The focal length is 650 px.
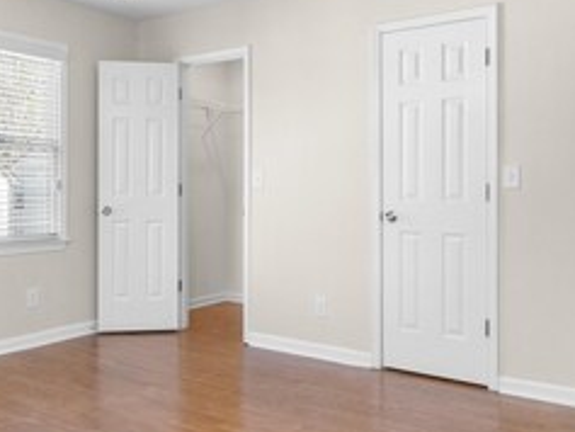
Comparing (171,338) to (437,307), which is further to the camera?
(171,338)

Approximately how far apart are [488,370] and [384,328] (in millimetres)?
658

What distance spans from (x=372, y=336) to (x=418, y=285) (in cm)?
45

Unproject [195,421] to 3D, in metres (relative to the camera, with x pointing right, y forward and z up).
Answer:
(-0.47, 3.11, -0.99)

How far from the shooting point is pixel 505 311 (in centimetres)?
371

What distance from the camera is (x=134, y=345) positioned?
455 cm

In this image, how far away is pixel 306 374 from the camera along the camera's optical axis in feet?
13.0

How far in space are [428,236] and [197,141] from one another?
121 inches

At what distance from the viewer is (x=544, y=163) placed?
3.61 metres

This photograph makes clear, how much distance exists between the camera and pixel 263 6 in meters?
4.57

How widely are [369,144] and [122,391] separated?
6.86 ft

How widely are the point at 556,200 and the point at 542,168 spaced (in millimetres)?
183

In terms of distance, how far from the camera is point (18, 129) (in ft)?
14.1

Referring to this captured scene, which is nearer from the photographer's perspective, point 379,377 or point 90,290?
point 379,377

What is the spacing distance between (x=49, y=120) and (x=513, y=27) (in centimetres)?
309

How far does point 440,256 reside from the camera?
391 cm

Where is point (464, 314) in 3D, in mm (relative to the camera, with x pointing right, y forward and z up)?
(987, 3841, -562)

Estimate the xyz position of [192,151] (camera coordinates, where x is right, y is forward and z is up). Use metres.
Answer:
(-0.96, 6.27, 0.63)

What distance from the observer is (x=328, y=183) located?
14.1ft

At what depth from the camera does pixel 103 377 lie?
3.77m
